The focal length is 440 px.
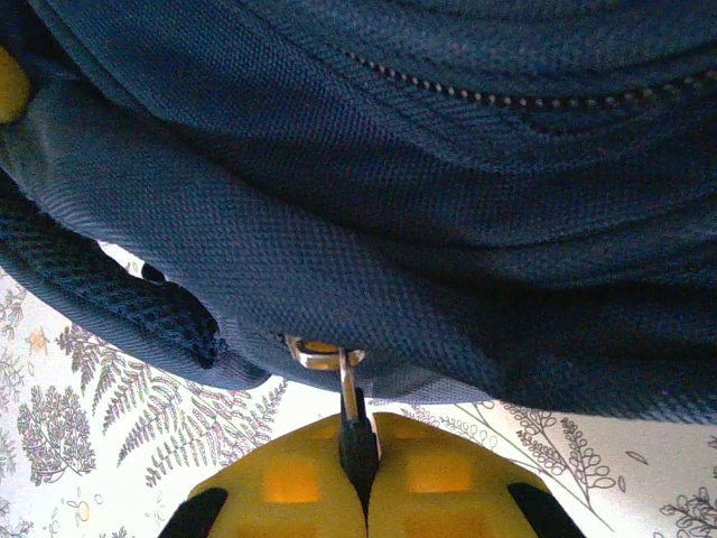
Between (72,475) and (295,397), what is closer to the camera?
(295,397)

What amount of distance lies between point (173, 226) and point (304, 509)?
4.4cm

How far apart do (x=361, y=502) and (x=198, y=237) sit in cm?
4.4

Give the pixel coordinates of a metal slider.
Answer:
(319, 353)

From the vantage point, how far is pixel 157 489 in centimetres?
19.0

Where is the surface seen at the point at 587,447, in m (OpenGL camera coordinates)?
(0.061, -0.048, -0.116)

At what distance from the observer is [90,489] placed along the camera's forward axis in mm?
211

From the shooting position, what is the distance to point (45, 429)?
0.768 feet

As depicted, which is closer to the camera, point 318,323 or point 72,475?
point 318,323

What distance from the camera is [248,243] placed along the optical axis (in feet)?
0.20

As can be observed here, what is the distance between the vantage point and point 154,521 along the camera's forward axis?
7.42 inches

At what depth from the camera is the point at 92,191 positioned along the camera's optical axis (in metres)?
0.07

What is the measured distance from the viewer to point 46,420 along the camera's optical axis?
9.23 inches

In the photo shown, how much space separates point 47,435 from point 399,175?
0.866ft

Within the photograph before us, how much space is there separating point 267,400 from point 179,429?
0.165ft

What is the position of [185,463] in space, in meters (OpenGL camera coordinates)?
(-0.075, -0.082, -0.184)

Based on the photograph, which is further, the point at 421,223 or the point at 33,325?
the point at 33,325

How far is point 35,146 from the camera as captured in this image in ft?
0.26
